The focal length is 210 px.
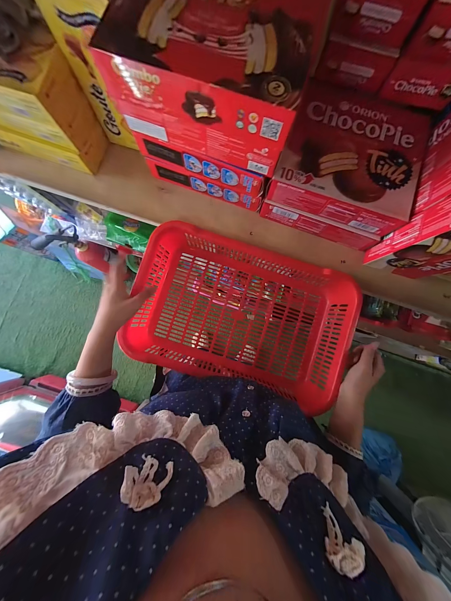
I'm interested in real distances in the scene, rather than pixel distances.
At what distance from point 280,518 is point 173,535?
0.285ft

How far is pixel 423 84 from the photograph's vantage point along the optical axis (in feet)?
1.125

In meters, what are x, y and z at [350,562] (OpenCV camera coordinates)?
(0.093, 0.195, 0.153)

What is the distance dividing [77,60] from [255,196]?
360 millimetres

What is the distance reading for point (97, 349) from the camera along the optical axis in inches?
13.19

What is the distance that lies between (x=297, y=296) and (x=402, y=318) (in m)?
0.557

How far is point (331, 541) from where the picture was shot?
6.74 inches

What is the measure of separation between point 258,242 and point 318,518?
0.431 metres

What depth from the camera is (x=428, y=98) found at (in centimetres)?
35.3

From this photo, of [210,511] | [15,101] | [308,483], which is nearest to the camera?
[210,511]

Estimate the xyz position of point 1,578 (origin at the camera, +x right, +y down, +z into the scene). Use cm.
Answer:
(-11.3, 14.0, 10.4)

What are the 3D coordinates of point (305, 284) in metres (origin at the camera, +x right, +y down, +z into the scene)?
(0.201, -0.040, 0.517)

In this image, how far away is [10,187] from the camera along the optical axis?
2.309ft

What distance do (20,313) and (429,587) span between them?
2078mm

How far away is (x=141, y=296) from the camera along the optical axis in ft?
1.279

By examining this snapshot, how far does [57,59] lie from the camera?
0.332 metres

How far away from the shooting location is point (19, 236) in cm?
122.8

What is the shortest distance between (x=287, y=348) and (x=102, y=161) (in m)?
0.619

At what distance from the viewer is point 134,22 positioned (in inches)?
9.77

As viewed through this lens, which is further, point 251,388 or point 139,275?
point 139,275

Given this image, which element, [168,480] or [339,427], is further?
[339,427]

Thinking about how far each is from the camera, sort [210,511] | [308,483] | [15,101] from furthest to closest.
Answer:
[15,101] > [308,483] > [210,511]
